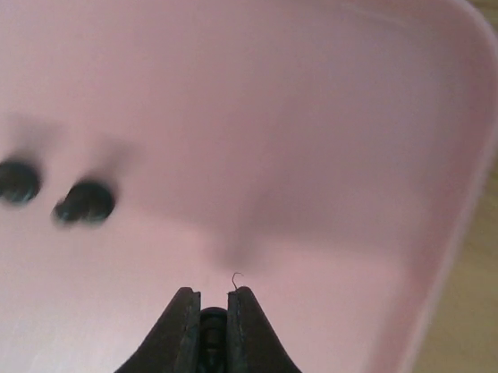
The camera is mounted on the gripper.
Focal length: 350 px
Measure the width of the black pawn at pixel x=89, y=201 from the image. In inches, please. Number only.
0.6
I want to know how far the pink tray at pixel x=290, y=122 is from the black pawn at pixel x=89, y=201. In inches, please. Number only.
2.7
